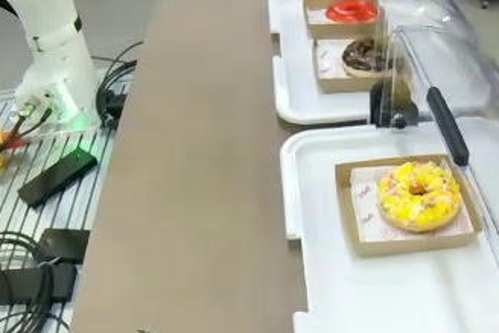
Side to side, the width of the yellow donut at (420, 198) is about 0.091 metres.
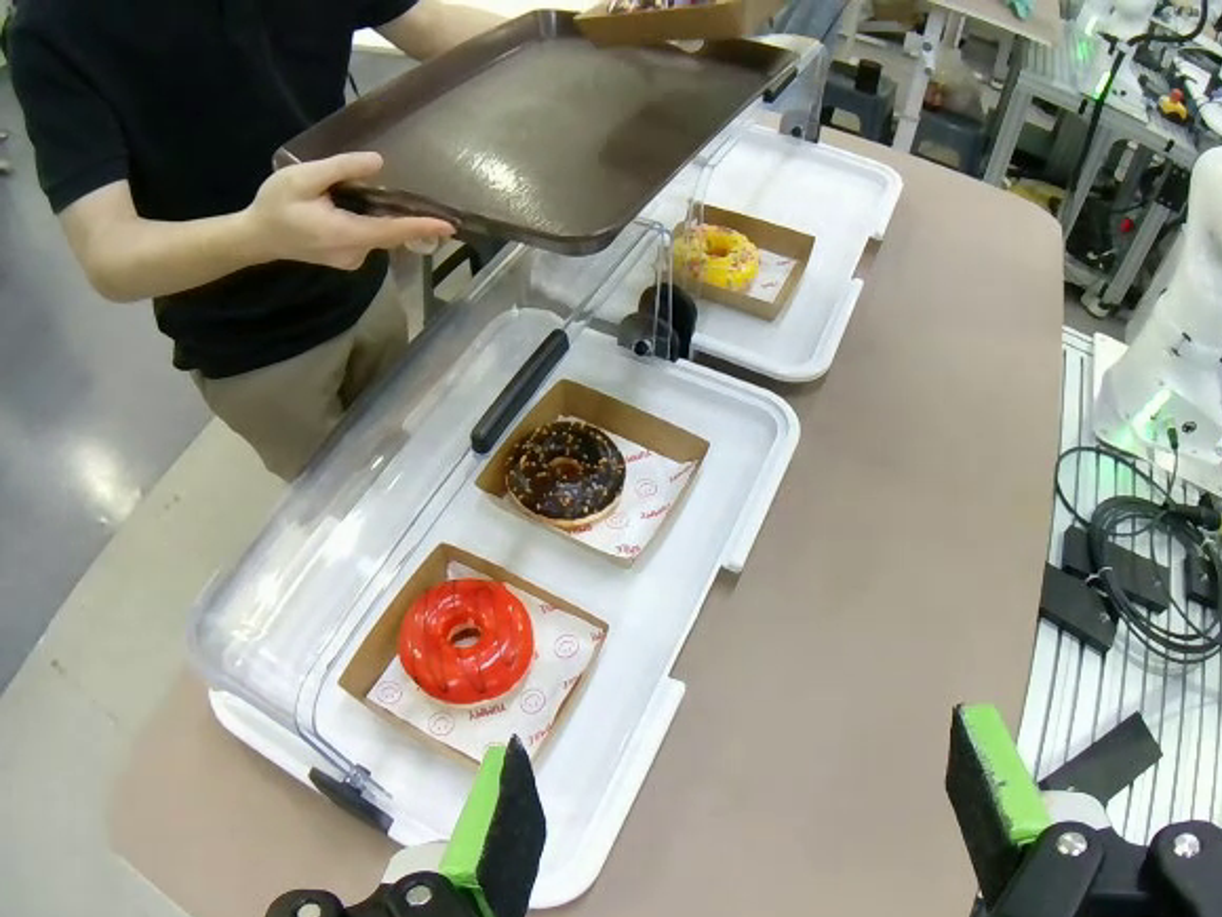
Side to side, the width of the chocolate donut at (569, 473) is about 0.090 metres.
